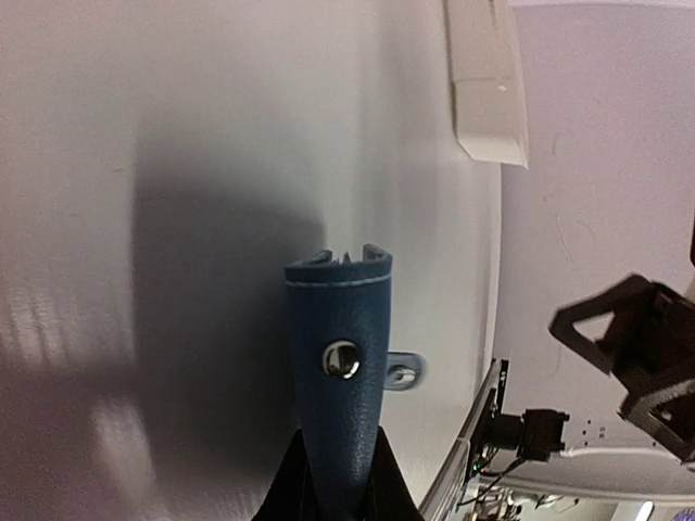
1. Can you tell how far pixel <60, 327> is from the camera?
approximately 5.9cm
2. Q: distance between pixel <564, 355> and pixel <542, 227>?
approximately 26.1cm
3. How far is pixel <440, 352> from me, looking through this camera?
approximately 30.2cm
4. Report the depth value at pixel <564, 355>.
approximately 62.9cm
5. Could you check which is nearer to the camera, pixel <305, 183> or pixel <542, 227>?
pixel <305, 183>
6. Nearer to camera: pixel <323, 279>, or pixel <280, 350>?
pixel <323, 279>
